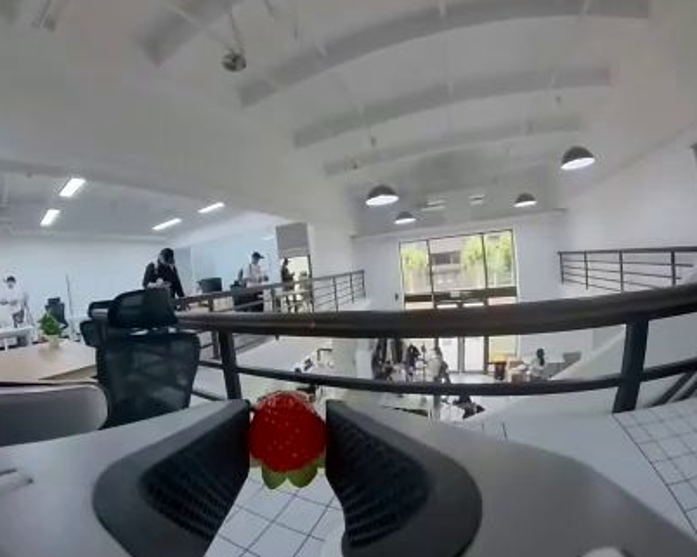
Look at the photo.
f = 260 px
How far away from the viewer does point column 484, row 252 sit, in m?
approximately 6.704m
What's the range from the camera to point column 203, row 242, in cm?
approximately 593.5cm
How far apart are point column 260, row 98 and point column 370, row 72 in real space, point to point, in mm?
approximately 1531mm
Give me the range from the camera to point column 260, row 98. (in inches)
approximately 117.7in
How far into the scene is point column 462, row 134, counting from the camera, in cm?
approximately 468.3cm
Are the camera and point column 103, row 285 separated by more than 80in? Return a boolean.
true
